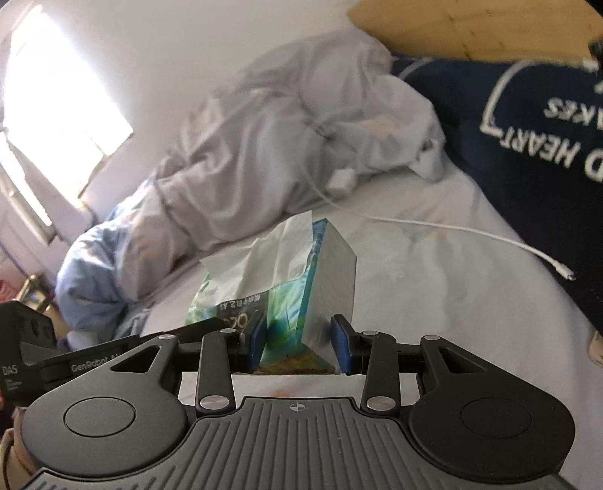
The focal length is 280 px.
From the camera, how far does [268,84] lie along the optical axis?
62.2 cm

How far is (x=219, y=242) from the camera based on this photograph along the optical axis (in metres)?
0.660

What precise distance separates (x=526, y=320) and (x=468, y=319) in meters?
0.054

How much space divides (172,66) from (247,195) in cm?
72.8

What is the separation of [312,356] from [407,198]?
32.8 centimetres

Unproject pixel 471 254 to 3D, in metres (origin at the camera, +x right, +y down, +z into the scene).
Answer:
(0.174, 0.002, 0.250)

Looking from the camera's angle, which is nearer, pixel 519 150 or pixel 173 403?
pixel 173 403

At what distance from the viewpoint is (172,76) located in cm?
83.7

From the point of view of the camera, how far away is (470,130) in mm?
325

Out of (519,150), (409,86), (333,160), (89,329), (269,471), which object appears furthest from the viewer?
(89,329)

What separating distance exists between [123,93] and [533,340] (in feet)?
4.305

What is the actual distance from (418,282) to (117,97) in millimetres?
1213

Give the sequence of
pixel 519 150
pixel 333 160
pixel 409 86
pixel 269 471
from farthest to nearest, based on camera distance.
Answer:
pixel 333 160 → pixel 409 86 → pixel 519 150 → pixel 269 471

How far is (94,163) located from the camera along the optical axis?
3.351 ft

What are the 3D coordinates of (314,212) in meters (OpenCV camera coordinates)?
(0.027, -0.073, 0.511)

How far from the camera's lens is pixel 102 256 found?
0.723 meters

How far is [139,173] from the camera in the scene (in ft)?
3.304

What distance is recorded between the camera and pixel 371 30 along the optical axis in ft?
2.370

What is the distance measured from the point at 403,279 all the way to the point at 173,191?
2.077ft

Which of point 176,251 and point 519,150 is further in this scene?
point 176,251

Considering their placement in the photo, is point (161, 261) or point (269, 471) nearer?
point (269, 471)

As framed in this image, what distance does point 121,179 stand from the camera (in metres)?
1.008

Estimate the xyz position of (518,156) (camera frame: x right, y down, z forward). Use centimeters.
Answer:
(23.8, -10.4, 22.7)
